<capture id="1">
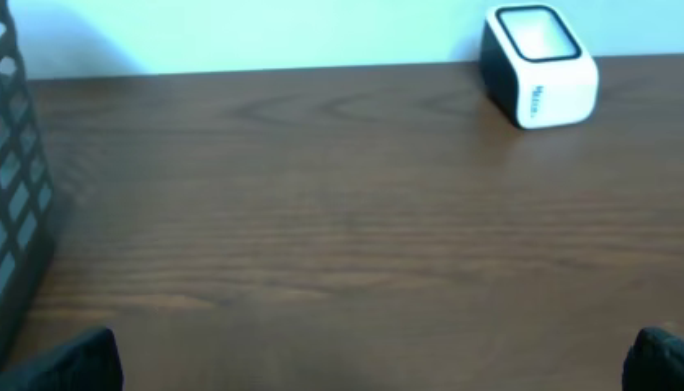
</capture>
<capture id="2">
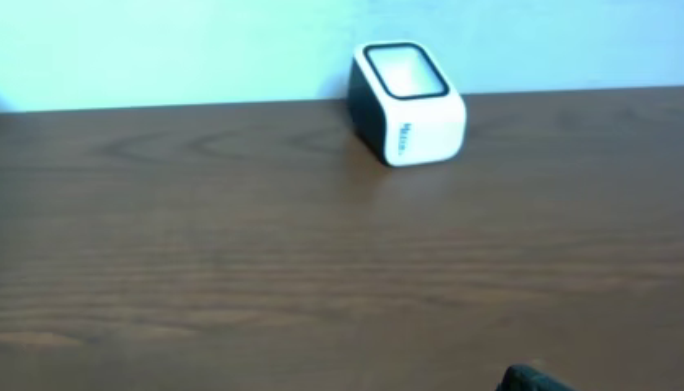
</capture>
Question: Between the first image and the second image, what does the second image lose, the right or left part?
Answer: Left.

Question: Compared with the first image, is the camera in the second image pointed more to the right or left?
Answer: Right.

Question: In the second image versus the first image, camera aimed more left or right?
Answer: Right.

